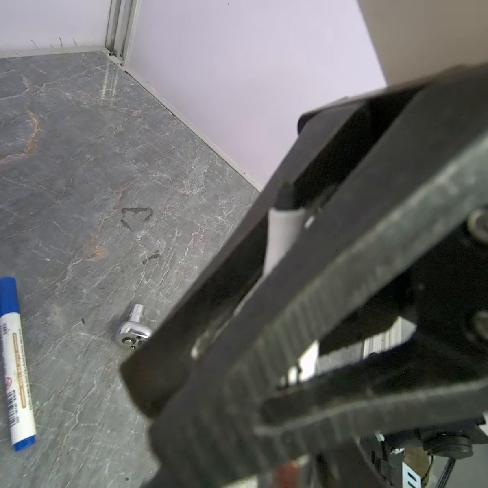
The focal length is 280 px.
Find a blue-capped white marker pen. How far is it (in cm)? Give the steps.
Position in the image: (15, 367)
Endpoints: (2, 278), (25, 448)
Span in pixels = √((25 - 2)² + (448 - 278)²) = 172 px
Real span ≈ 13.5 cm
Depth = focal length · real span / span in pixels = 280 · 13.5 / 172 = 22.0 cm
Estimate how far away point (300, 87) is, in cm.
50.3
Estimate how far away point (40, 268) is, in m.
0.283
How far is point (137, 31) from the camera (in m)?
0.558
